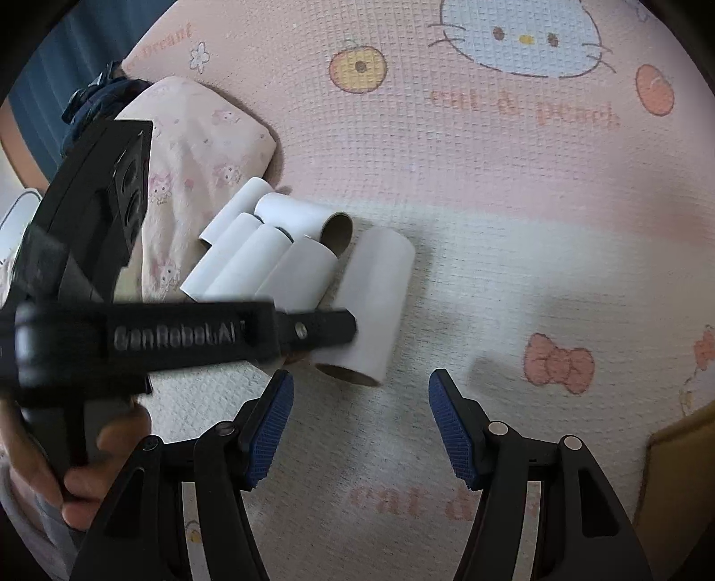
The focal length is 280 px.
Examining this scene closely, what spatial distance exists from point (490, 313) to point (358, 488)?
14.0 cm

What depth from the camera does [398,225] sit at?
9.45 inches

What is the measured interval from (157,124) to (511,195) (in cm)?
42.8

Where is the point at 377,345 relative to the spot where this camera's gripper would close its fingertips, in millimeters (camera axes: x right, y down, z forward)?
(9, -12, 22)

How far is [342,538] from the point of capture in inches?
4.56

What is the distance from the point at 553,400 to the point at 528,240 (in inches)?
5.08

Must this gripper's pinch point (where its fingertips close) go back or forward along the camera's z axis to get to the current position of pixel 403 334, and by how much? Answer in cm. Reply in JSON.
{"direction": "forward", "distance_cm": 5.2}

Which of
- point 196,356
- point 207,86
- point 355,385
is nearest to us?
point 196,356

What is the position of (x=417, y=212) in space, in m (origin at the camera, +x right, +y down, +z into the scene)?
(0.053, -0.082, 0.242)

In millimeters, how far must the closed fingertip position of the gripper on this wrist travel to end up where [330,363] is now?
23

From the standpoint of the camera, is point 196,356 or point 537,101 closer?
point 196,356

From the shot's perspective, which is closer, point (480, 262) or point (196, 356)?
point (196, 356)

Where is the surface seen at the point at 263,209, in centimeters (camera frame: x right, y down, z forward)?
(-9.4, -8.9, 24.8)

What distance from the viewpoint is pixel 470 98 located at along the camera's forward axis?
8.07 inches

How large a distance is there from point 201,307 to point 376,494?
136mm

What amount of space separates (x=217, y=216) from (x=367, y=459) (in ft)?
0.902

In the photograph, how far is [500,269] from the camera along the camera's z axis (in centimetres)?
18.7

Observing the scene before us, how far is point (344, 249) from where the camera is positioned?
0.241 m

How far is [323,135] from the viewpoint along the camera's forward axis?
28.8 centimetres

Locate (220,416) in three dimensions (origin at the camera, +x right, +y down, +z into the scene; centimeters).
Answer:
(-10.7, 8.9, 17.9)

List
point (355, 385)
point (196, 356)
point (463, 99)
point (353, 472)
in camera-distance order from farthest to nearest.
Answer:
point (463, 99)
point (355, 385)
point (353, 472)
point (196, 356)

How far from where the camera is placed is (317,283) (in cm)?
19.7

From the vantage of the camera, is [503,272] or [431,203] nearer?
[503,272]

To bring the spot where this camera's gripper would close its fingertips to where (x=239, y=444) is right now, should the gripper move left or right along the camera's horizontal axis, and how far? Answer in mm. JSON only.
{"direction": "left", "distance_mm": 37}

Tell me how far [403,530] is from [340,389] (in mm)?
99

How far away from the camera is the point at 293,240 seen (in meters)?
0.234

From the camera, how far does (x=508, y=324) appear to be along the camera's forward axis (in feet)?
0.536
